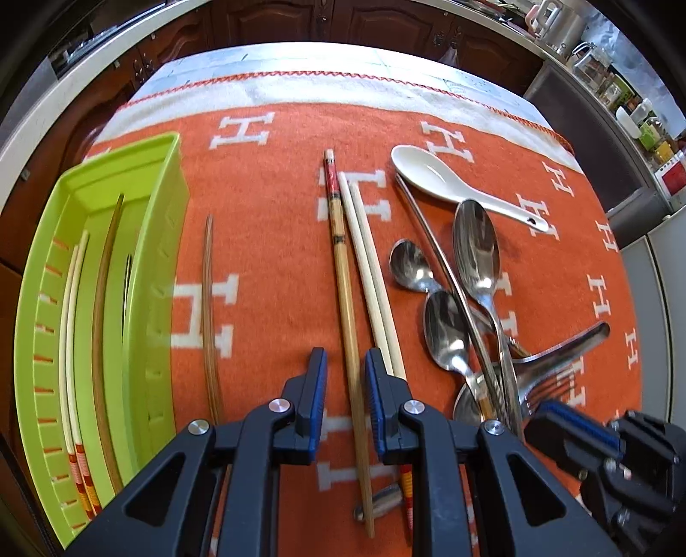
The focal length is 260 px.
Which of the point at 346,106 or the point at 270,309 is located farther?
the point at 346,106

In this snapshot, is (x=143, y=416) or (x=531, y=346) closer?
(x=143, y=416)

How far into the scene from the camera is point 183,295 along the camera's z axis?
0.424 ft

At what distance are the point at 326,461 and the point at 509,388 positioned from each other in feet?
0.368

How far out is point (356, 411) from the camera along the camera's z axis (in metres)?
0.121

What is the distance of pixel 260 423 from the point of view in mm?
72

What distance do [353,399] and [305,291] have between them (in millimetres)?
61

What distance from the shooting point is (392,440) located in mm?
69

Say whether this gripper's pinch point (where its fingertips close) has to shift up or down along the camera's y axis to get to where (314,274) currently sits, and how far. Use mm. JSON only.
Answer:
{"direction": "up", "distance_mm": 44}

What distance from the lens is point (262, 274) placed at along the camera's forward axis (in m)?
0.139

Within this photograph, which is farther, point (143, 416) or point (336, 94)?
point (336, 94)

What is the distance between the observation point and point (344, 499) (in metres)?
0.106

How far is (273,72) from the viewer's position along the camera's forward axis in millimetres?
207

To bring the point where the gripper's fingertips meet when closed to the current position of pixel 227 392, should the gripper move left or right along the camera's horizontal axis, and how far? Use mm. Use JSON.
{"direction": "left", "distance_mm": 57}

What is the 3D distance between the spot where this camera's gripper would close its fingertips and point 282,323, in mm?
35

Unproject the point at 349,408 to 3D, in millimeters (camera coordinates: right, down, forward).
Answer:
(4, 58, 123)

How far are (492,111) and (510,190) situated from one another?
156 mm

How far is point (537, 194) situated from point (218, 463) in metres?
0.312

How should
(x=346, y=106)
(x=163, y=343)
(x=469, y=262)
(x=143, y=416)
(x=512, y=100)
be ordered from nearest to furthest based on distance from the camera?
1. (x=143, y=416)
2. (x=163, y=343)
3. (x=469, y=262)
4. (x=346, y=106)
5. (x=512, y=100)

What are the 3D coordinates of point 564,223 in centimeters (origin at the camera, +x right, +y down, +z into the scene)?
(22.9, -7.1, 19.3)

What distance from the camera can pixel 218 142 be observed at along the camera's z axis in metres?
0.166

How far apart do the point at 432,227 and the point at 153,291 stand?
0.544 feet

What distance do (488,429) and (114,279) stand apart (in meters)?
0.206

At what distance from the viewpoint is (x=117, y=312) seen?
11.8 cm

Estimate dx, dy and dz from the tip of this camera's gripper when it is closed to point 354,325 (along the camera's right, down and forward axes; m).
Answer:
(0.007, -0.017, 0.003)

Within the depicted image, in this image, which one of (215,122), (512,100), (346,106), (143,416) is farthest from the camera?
(512,100)

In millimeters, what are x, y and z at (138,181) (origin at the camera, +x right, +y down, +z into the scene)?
(-138, -74, 128)
